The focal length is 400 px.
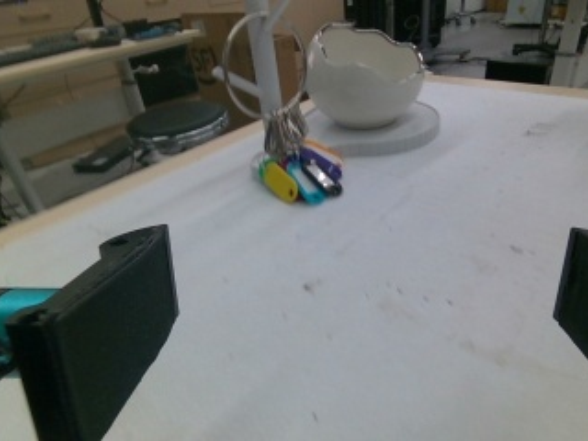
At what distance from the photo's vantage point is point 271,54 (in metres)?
0.348

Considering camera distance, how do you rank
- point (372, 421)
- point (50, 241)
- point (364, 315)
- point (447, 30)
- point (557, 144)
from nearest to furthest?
point (372, 421), point (364, 315), point (50, 241), point (557, 144), point (447, 30)

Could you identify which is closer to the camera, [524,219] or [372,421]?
[372,421]

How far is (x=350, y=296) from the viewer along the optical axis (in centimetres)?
24.6

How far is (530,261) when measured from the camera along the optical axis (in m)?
0.252

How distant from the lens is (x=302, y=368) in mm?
206

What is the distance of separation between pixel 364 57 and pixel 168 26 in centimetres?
134.4

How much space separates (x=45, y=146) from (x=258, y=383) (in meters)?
1.817

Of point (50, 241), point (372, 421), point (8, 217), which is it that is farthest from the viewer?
point (8, 217)

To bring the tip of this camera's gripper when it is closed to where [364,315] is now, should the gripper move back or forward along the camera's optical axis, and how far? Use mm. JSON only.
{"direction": "forward", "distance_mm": 119}

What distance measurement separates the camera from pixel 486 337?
0.207 m

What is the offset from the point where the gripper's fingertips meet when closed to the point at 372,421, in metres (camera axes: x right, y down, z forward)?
(0.017, 0.083, 0.064)

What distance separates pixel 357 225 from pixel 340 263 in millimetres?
49

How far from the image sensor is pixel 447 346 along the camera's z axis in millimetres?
205

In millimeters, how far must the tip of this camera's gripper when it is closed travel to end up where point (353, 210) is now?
223

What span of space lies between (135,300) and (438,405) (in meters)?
0.159

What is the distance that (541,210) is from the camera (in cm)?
30.0

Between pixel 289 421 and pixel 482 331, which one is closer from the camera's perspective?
pixel 289 421

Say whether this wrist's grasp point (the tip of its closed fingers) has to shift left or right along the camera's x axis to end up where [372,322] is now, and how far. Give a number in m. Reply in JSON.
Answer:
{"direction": "right", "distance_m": 0.026}

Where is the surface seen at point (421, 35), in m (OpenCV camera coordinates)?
(1.075, -1.551, 3.261)

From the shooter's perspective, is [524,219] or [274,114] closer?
[524,219]

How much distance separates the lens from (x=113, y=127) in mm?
1883

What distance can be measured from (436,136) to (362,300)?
280 mm

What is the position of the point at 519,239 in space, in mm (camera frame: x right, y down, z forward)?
(161, 14, 273)

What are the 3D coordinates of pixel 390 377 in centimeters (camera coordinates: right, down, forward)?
(4.8, 7.8, 19.4)

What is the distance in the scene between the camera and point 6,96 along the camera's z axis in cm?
165.0

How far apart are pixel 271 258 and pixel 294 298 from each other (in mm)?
48
